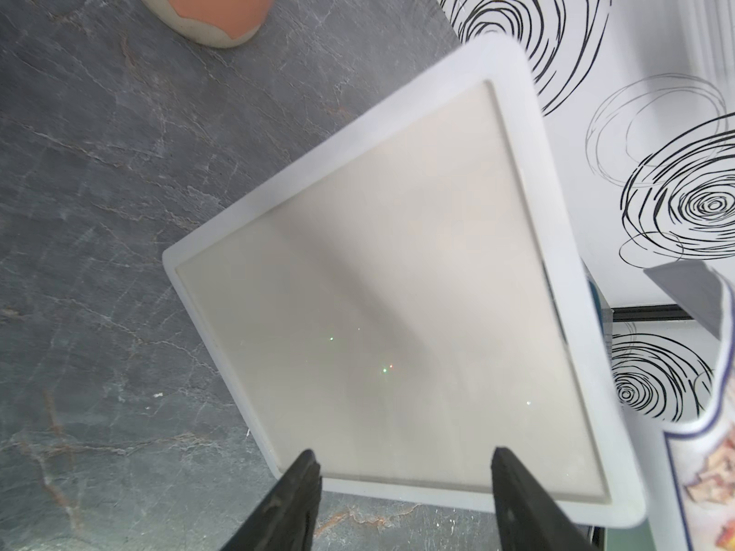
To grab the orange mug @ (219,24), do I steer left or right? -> left
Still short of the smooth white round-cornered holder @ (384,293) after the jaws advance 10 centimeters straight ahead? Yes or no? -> no
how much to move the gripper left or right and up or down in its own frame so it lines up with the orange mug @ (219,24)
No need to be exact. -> 0.12 meters to the left / 0.14 meters up
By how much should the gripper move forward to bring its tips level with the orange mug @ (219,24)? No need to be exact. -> around 0.19 meters
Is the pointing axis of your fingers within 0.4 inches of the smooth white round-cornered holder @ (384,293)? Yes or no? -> no
